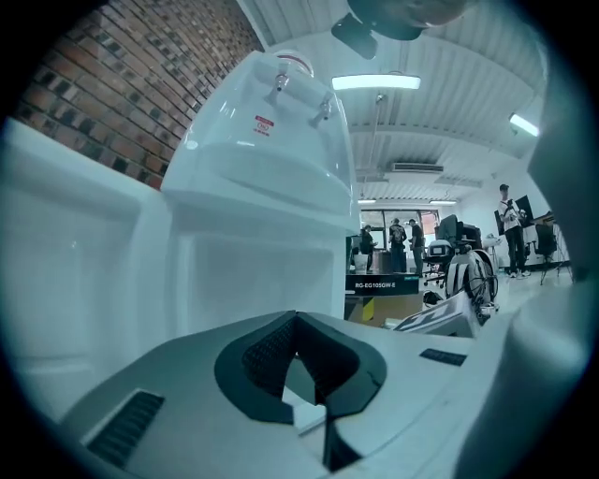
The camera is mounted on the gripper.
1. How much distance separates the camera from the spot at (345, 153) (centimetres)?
26.2
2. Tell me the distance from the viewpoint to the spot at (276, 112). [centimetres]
20.7
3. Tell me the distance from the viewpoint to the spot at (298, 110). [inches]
9.4
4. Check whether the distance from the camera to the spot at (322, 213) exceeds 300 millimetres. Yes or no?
no
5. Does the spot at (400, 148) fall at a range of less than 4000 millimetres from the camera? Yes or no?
yes
